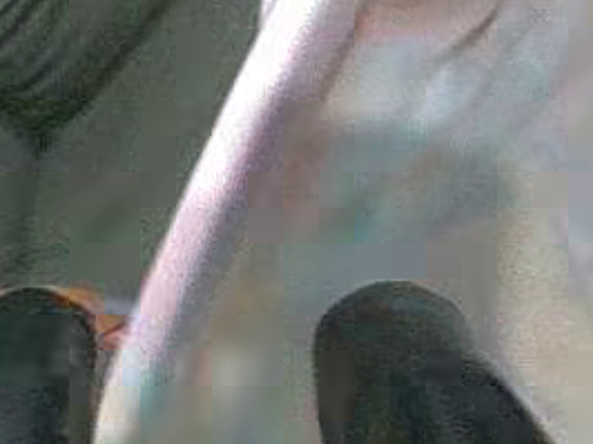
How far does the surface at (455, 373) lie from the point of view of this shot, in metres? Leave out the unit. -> 0.076
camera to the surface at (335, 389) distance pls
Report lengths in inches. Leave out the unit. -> 3.9
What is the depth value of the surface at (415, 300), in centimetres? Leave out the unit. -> 9.1
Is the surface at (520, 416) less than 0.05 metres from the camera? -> no
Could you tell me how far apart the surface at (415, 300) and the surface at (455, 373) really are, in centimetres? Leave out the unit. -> 1.5
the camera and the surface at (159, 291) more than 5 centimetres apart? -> yes
